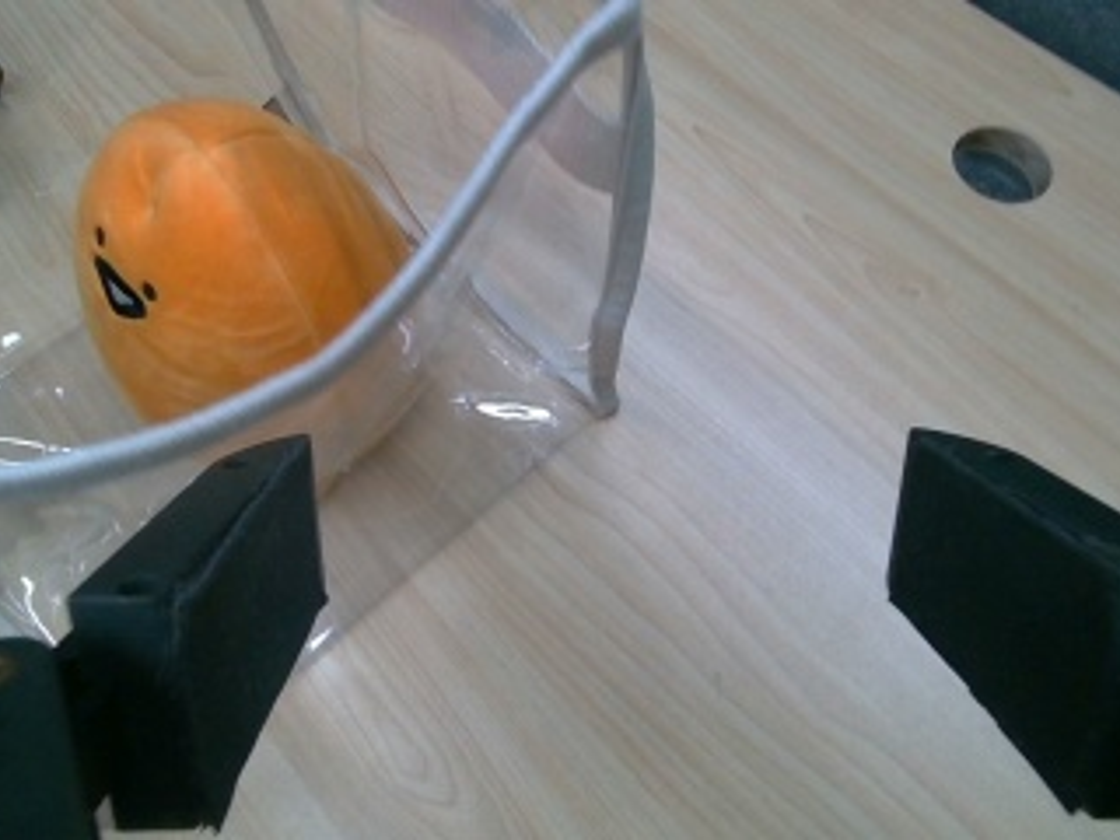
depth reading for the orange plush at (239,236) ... 224 mm
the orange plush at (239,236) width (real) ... 97 mm
